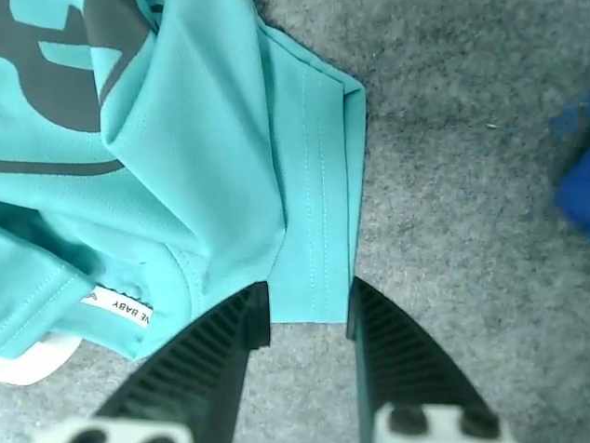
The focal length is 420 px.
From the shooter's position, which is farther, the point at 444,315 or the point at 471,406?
the point at 444,315

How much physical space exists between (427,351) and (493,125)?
0.115 m

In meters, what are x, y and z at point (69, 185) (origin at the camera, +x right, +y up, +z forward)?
(-0.080, 0.013, 0.149)

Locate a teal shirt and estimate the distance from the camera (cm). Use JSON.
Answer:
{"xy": [230, 167], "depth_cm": 15.7}

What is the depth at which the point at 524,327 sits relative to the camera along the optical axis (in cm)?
20.1

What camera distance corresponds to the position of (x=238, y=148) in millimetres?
157

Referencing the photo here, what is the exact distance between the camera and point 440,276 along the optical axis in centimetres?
19.5

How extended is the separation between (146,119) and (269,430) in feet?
0.576

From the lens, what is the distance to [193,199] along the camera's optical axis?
0.497ft

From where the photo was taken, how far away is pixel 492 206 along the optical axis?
0.184 meters

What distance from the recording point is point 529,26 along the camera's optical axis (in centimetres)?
16.3

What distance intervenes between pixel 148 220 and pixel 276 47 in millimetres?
82

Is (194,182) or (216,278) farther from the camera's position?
(216,278)

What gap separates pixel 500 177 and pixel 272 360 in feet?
0.451

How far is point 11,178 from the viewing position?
0.465 feet

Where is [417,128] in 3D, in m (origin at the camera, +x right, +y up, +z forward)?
(0.051, 0.038, 0.175)

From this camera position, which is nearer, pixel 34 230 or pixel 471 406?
pixel 471 406

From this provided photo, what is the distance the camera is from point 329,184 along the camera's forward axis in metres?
0.180
